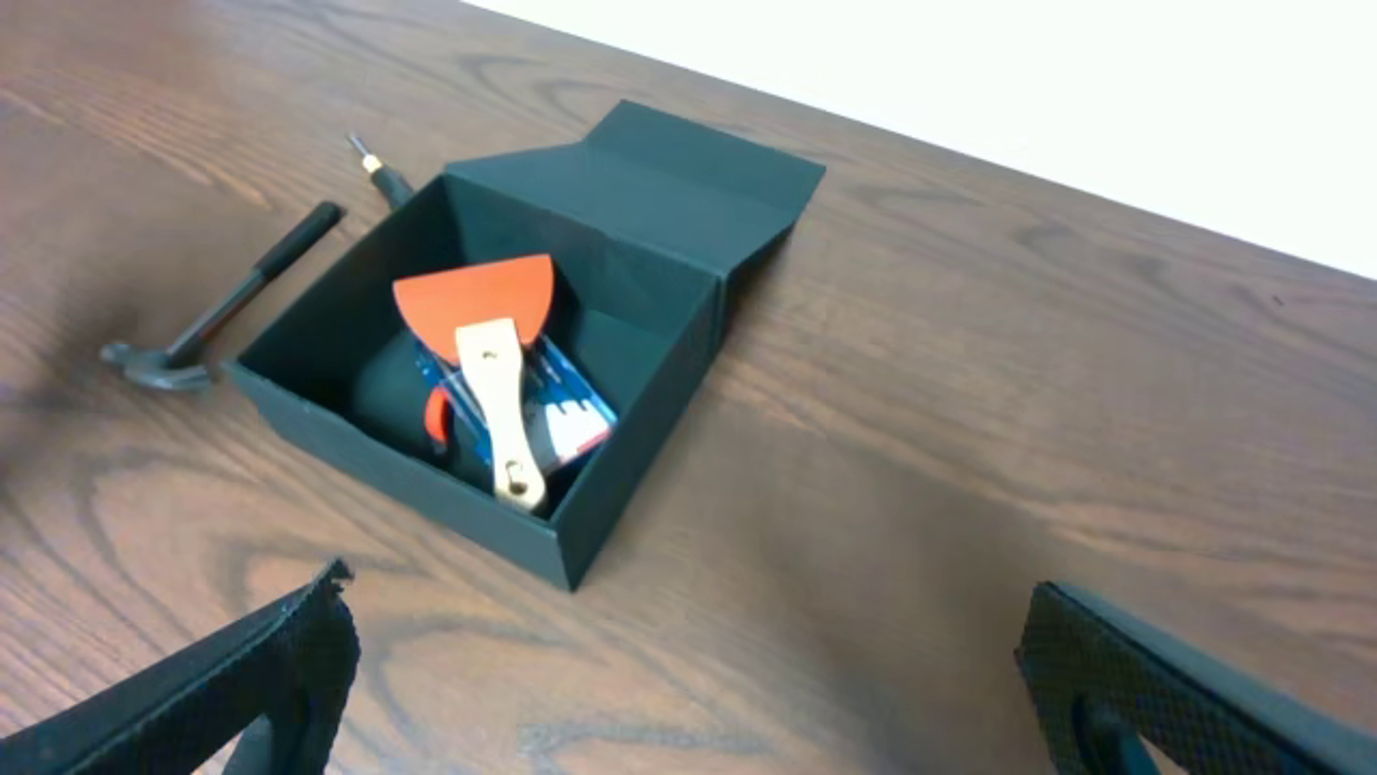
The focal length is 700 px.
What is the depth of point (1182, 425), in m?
0.453
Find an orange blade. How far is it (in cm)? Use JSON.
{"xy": [461, 298], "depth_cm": 41.9}
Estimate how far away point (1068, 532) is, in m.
0.404
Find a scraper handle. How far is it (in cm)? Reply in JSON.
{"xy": [489, 345], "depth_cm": 39.6}
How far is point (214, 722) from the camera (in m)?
0.068
